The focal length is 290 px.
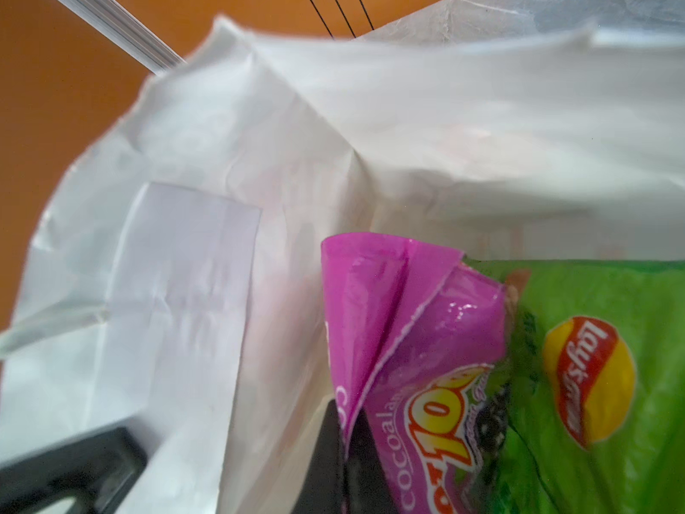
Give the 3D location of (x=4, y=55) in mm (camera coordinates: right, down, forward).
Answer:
(-491, -275, 414)

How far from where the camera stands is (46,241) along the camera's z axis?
0.221 feet

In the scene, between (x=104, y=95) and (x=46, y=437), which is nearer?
(x=46, y=437)

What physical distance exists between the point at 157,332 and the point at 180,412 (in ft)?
0.086

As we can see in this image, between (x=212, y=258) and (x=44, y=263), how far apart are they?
0.122 feet

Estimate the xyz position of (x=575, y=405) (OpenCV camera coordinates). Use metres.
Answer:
(0.084, 0.050, 0.105)

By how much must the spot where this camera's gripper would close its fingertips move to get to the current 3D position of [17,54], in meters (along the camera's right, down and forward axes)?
(-0.484, -0.332, 0.329)

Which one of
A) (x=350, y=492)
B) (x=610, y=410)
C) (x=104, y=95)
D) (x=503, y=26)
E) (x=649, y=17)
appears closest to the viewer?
(x=350, y=492)

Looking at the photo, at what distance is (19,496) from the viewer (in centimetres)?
6.9

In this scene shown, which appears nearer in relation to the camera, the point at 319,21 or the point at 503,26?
the point at 503,26

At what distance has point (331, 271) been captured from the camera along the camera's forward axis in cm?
9.6

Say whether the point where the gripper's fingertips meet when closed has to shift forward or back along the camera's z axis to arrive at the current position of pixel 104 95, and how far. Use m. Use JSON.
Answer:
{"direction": "forward", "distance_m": 0.420}

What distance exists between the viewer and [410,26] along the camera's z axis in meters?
0.424

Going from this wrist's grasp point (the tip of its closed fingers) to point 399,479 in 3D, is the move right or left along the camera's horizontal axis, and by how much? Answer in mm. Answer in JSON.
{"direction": "right", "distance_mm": 18}

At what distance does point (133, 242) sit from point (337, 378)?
0.209 feet

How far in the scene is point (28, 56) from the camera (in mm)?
434

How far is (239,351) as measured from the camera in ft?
0.332

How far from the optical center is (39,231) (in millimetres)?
66

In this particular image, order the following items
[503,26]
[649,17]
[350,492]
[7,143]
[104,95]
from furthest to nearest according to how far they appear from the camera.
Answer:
[104,95] → [7,143] → [503,26] → [649,17] → [350,492]

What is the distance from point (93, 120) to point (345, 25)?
0.466 metres

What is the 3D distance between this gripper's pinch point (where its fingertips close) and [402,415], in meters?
0.022

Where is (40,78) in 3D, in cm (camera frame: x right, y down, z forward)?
(-47.2, -26.1, 44.5)

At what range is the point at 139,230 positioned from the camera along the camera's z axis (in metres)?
0.073

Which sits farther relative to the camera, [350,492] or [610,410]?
[610,410]

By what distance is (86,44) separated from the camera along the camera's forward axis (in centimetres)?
49.0

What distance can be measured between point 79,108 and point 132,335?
622 millimetres
